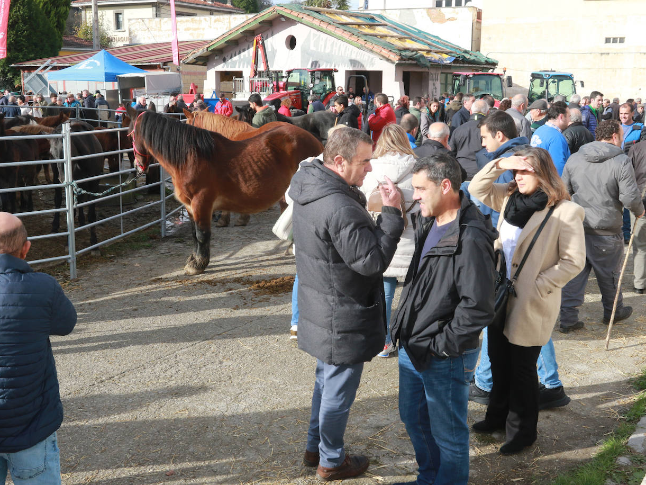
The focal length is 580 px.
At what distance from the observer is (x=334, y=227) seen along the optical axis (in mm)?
2652

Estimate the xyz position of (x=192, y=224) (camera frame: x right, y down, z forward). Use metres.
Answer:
(-1.60, -0.22, 7.08)

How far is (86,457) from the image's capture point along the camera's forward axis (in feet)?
11.1

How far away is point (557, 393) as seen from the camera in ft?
13.0

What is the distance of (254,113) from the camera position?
12.6 meters

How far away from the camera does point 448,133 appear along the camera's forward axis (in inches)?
226

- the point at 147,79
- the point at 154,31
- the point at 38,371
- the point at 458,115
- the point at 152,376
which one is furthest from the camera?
the point at 154,31

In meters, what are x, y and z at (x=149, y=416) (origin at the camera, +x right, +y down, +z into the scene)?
(-1.14, 1.15, 3.82)

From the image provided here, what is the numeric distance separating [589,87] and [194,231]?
31.7 metres

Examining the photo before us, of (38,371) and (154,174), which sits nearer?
(38,371)

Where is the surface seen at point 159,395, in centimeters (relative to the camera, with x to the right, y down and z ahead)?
(-116, 109, 411)

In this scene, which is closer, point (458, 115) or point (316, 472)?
point (316, 472)

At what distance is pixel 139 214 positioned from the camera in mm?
10035

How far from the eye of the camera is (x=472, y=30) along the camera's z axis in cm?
3621

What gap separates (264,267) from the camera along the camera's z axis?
23.5 ft

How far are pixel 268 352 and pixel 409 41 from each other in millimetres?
26524

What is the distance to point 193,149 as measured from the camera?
660 cm

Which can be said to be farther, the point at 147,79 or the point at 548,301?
the point at 147,79

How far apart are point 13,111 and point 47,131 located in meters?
7.86

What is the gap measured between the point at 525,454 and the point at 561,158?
3768 millimetres

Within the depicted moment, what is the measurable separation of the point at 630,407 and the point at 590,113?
9.92 metres

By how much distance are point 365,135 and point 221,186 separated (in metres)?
4.30

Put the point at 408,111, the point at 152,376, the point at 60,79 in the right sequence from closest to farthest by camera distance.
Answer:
the point at 152,376, the point at 408,111, the point at 60,79
